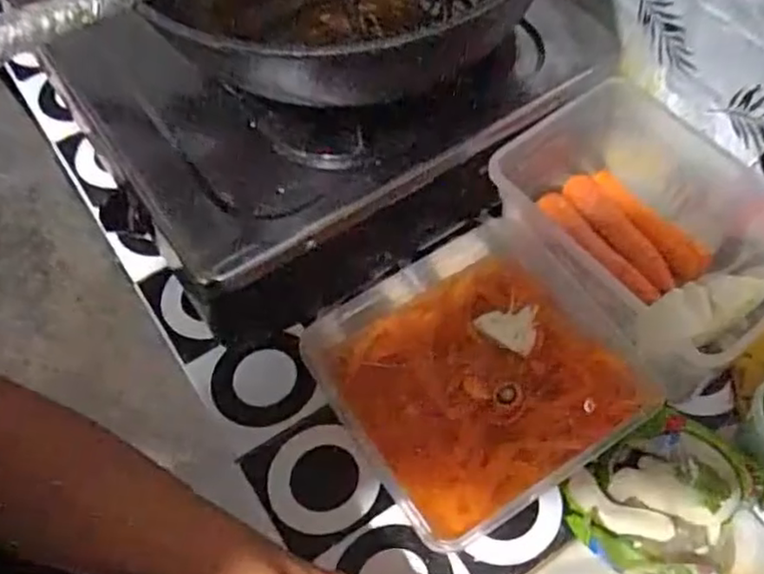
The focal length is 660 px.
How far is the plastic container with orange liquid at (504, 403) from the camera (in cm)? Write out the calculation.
Edges: (362, 457), (590, 293)
Actual size ≈ 21.6 cm
Size in the image = √((590 - 362)² + (457 - 293)²) = 281 px
Depth = focal length · actual size / size in the image = 660 · 21.6 / 281 = 50.7 cm
